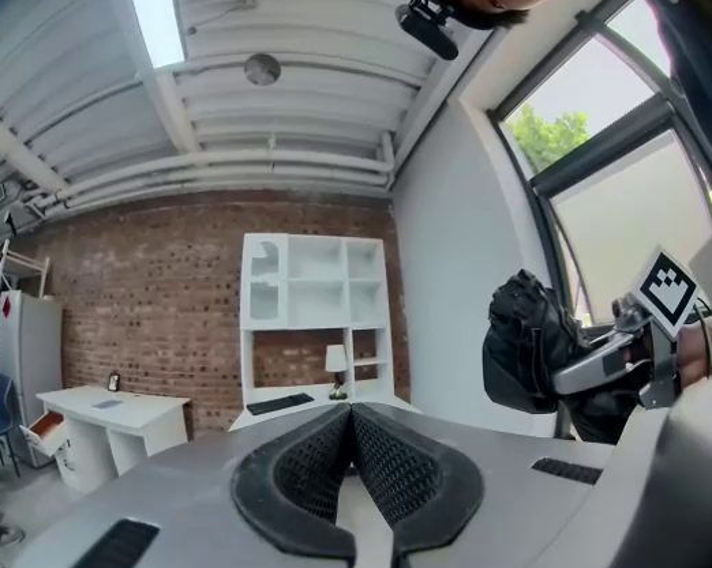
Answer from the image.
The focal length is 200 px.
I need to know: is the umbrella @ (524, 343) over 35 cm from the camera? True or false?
False

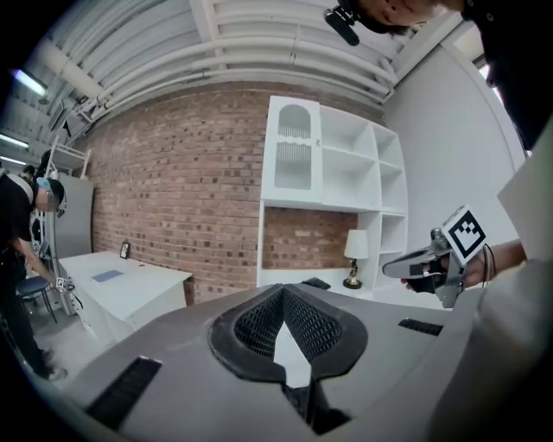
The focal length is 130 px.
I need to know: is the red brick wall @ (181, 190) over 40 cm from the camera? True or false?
True

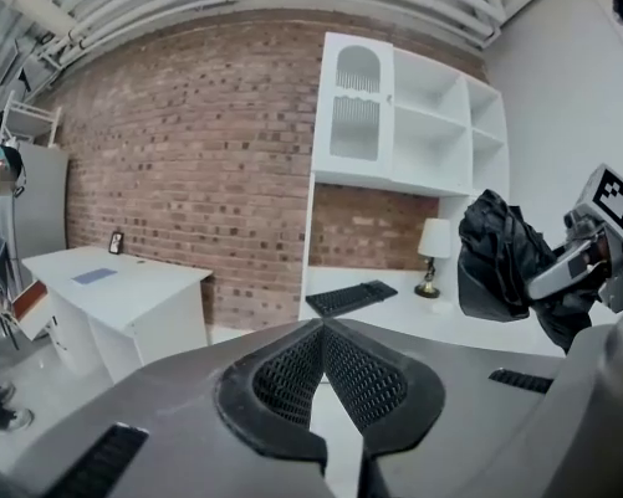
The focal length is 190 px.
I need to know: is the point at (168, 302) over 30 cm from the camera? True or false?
True

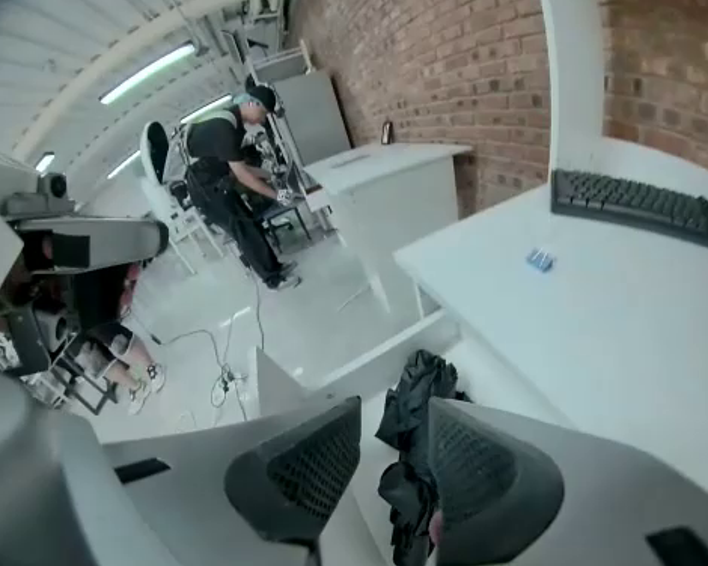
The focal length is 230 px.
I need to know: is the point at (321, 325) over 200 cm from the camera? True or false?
False

